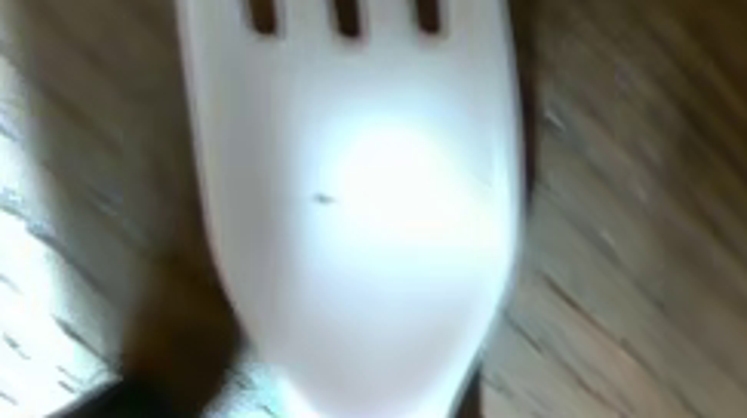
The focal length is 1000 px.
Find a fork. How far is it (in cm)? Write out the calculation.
Pixel: (355, 127)
Edge pixels: (203, 196), (521, 157)
Span in pixels = √((521 - 203)² + (196 - 157)²) = 320 px
True span ≈ 2.7 cm
Distance from the camera = focal length × true span / span in pixels = 1000 × 2.7 / 320 = 8.4 cm
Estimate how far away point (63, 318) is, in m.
0.09
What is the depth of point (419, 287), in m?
0.09
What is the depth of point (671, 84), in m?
0.08
